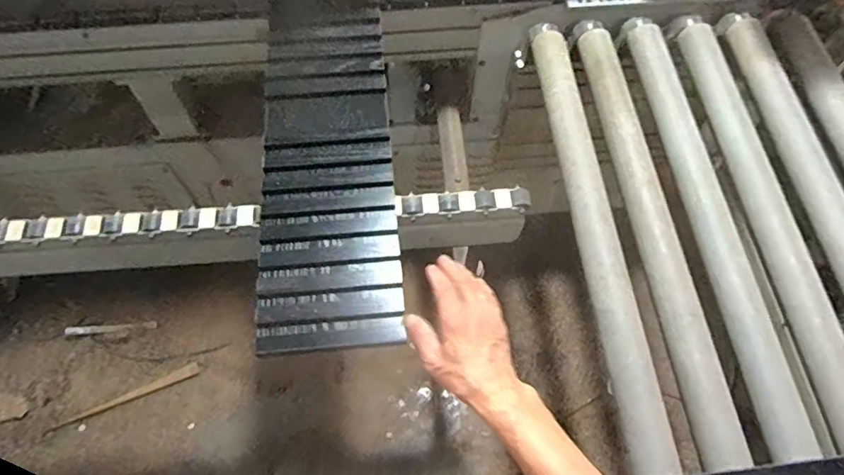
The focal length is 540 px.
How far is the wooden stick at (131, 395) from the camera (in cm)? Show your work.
Edge pixels: (44, 433), (198, 363)
True span ≈ 47.1 cm
Apparent span = √((198 - 44)² + (433 - 363)²) = 169 px
Distance = focal length × true span / apparent span = 540 × 47.1 / 169 = 150.5 cm
